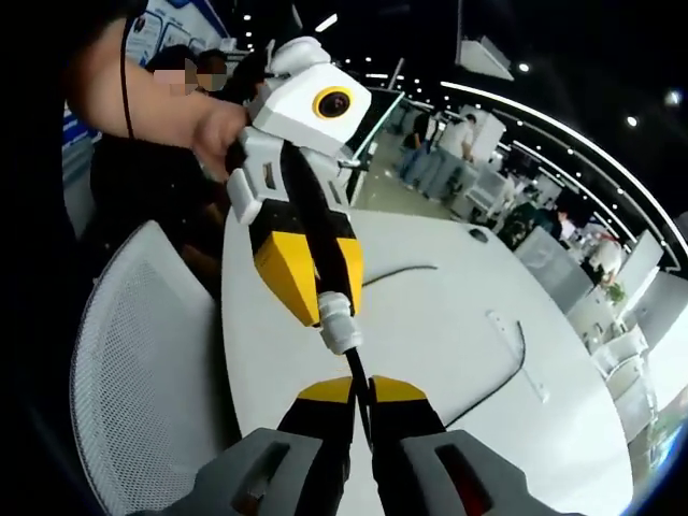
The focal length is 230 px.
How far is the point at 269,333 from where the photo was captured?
31.4 cm

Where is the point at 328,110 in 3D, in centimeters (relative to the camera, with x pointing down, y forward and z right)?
(-10.8, 12.8, -1.8)

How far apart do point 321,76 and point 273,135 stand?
53 mm

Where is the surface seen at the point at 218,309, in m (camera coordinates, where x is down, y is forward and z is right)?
(0.071, 0.334, -0.232)

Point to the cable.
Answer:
[359,375]

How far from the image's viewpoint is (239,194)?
4.43 inches

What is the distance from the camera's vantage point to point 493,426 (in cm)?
28.0

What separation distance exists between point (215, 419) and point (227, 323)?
0.489ft

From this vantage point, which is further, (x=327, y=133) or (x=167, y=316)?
(x=167, y=316)

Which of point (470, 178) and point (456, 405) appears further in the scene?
point (470, 178)

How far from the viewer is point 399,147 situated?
15.670ft

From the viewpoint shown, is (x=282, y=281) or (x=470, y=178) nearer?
(x=282, y=281)

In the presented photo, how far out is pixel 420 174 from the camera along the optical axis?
143.34 inches

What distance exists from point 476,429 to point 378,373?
211 mm

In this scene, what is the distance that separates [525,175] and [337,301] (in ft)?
12.60

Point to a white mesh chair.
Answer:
(139, 367)

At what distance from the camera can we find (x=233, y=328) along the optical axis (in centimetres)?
29.9

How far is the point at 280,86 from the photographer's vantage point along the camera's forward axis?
10.2 centimetres

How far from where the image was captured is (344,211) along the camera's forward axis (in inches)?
6.30
